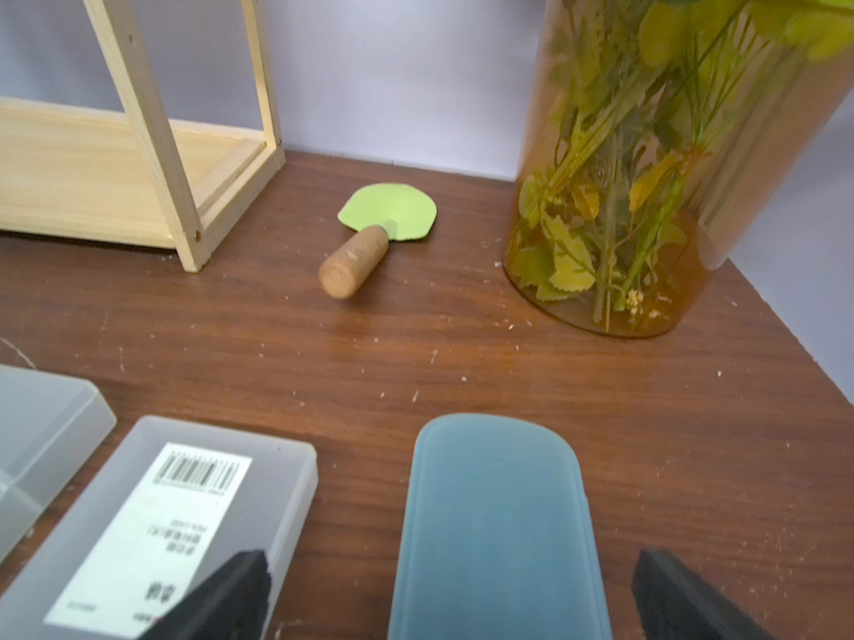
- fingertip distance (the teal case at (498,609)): 2.2 in
